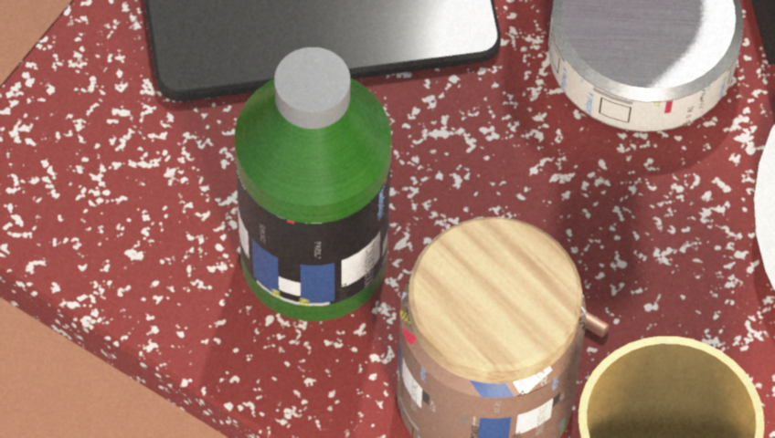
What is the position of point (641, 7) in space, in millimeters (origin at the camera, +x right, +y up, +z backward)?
(112, 94, -1416)

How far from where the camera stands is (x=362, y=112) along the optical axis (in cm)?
128.6

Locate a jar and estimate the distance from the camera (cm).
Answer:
[490, 334], 126.5 cm

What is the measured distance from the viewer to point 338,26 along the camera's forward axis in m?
1.440

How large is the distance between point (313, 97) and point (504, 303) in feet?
0.368

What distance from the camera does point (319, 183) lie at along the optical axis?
1.282m

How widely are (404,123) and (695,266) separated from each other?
146 mm

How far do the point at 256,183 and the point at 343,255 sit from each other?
0.197 feet

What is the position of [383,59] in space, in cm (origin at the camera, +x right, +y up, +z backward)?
(-0.2, 7.2, -143.2)

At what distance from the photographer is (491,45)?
1.437m

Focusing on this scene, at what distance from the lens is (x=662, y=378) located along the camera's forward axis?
1282mm

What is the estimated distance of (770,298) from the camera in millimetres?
1388

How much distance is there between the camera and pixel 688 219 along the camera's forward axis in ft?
4.611

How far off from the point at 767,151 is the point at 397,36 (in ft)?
0.573

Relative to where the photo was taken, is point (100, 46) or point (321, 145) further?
point (100, 46)

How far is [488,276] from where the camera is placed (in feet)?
4.191

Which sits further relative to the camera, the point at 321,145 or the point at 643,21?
the point at 643,21
